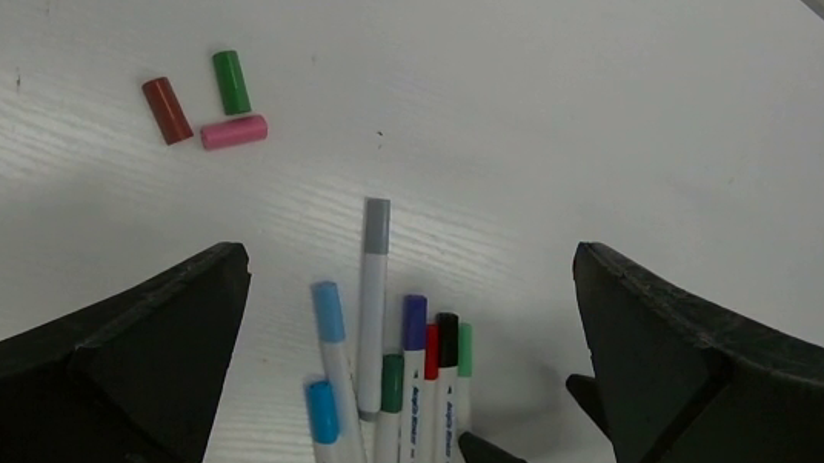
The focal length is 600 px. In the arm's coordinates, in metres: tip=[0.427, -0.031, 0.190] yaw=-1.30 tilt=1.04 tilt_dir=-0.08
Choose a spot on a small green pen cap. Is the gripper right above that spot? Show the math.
Small green pen cap: pixel (232, 86)
Spot straight below the gripper: (247, 237)
Error right in the picture ≈ -0.011 m
Error up in the picture ≈ 0.073 m
Picture right, in the arm's axes = (cos(yaw), sin(yaw)) = (cos(-1.30), sin(-1.30)) = (0.267, -0.964)
Picture up, in the arm's axes = (-sin(yaw), cos(yaw)) = (0.964, 0.267)
Move = error right × picture right + error up × picture up = -0.011 × (0.267, -0.964) + 0.073 × (0.964, 0.267) = (0.067, 0.030) m
Target = tip + move = (0.427, -0.031) + (0.067, 0.030) = (0.494, -0.001) m
Length of the move = √(0.067² + 0.030²) = 0.073 m
Lined up (within 0.02 m)? 0.073 ≥ 0.02, so no
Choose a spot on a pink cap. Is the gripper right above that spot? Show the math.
Pink cap: pixel (242, 131)
Spot straight below the gripper: (247, 237)
Error right in the picture ≈ -0.005 m
Error up in the picture ≈ 0.051 m
Picture right, in the arm's axes = (cos(yaw), sin(yaw)) = (cos(-1.30), sin(-1.30)) = (0.267, -0.964)
Picture up, in the arm's axes = (-sin(yaw), cos(yaw)) = (0.964, 0.267)
Move = error right × picture right + error up × picture up = -0.005 × (0.267, -0.964) + 0.051 × (0.964, 0.267) = (0.048, 0.018) m
Target = tip + move = (0.427, -0.031) + (0.048, 0.018) = (0.475, -0.013) m
Length of the move = √(0.048² + 0.018²) = 0.051 m
Lined up (within 0.02 m)? 0.051 ≥ 0.02, so no
